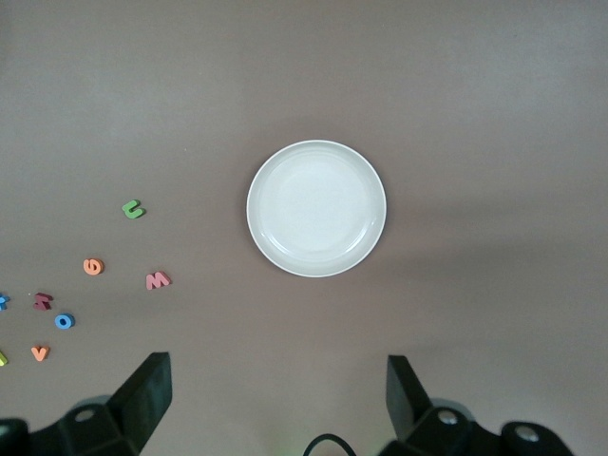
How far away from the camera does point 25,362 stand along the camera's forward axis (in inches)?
23.71

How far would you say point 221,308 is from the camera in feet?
1.912

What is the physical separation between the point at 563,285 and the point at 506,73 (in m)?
0.336

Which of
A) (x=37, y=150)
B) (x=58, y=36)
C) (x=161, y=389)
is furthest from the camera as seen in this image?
(x=37, y=150)

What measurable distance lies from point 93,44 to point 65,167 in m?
0.177

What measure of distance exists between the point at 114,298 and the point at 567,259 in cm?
71.1

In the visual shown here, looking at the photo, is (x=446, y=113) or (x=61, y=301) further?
(x=61, y=301)

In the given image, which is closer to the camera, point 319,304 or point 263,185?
point 263,185

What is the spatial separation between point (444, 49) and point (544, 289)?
1.296 ft

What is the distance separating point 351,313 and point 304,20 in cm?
43.1

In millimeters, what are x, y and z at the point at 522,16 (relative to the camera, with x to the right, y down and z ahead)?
(289, -286, 489)

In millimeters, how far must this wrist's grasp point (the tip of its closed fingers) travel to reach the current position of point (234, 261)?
414

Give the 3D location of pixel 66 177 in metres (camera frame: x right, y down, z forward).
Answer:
(-0.350, -0.077, 0.533)

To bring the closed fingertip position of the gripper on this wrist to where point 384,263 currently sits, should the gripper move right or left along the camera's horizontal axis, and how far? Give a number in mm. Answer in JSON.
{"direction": "right", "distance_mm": 130}

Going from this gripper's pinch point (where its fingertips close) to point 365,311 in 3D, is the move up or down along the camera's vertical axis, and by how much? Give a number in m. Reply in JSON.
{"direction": "down", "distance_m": 0.069}

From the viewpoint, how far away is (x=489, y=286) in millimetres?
573

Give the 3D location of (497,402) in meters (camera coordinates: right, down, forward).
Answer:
(0.325, 0.294, 0.620)

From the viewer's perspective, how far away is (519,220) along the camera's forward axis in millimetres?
550

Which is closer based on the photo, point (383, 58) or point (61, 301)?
point (383, 58)

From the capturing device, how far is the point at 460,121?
1.700 ft

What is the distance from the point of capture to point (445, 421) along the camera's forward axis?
0.333 ft

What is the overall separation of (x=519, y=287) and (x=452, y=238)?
137 millimetres

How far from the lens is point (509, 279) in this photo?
0.570 meters

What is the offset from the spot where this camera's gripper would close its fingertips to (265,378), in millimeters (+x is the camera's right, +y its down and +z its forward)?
(-57, 189, 448)

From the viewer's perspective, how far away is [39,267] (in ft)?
1.851

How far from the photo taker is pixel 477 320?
0.586 metres

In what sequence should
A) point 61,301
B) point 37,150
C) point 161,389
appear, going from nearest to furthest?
point 161,389, point 37,150, point 61,301
